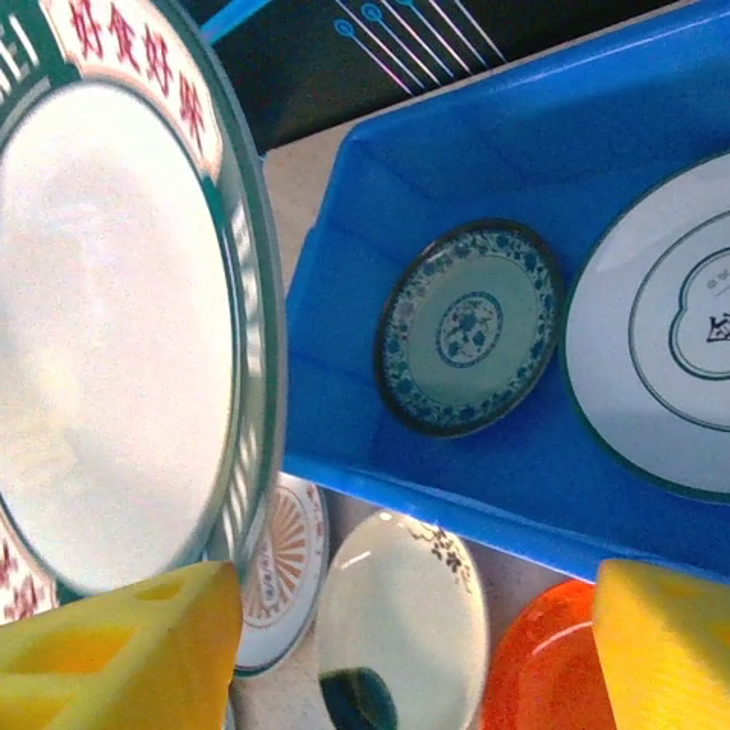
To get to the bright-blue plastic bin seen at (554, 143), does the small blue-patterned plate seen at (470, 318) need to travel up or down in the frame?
Up
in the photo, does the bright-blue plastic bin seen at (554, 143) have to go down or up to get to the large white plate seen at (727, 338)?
Down
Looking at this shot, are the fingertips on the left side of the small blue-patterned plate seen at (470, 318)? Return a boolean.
True
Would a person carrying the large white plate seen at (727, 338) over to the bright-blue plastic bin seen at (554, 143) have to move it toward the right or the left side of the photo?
Left
